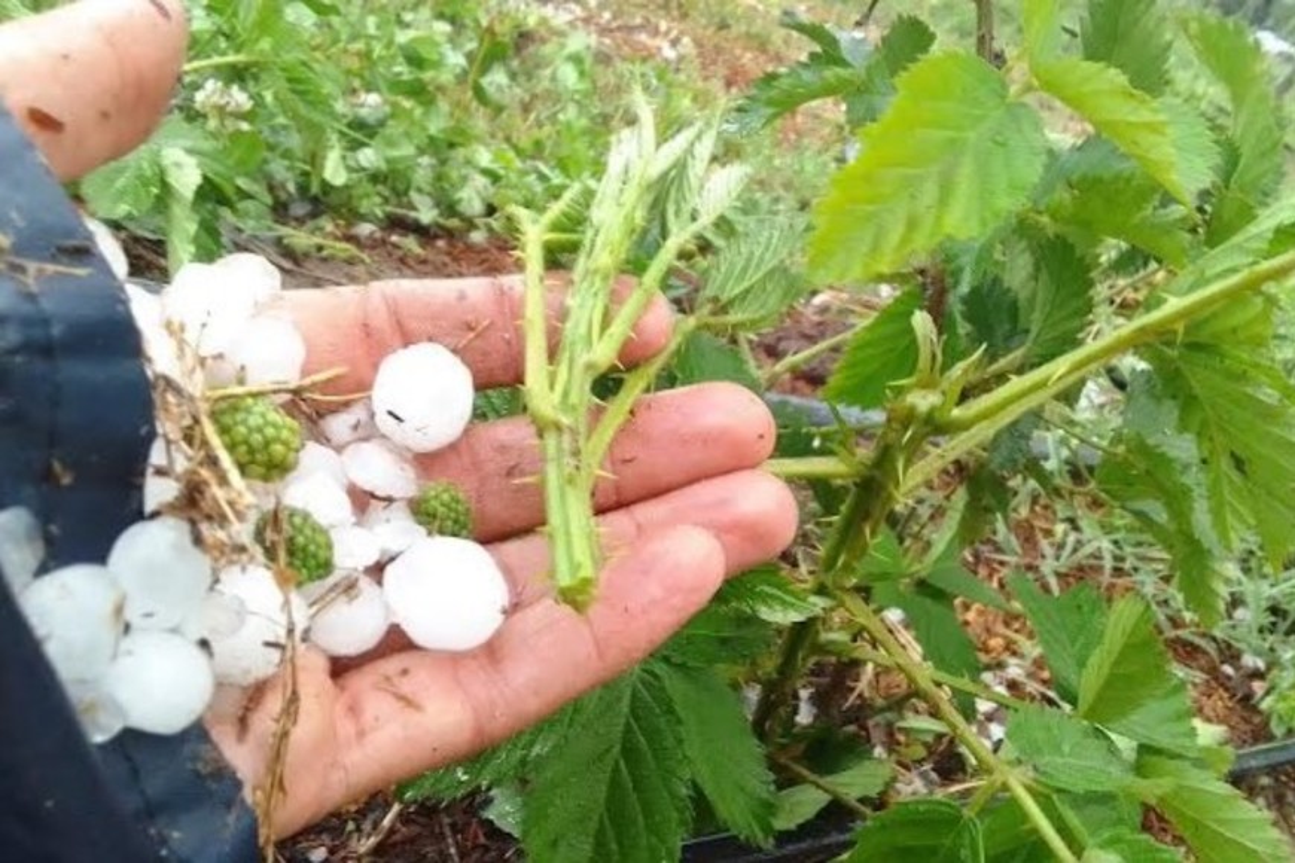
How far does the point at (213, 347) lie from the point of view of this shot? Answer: 484 millimeters
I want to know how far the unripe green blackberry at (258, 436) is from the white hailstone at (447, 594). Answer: 47 millimeters
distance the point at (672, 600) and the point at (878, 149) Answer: 96 millimeters
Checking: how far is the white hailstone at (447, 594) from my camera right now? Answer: 474 millimeters
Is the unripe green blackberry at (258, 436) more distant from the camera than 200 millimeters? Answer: yes
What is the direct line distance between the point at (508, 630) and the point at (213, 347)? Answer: 81 millimeters
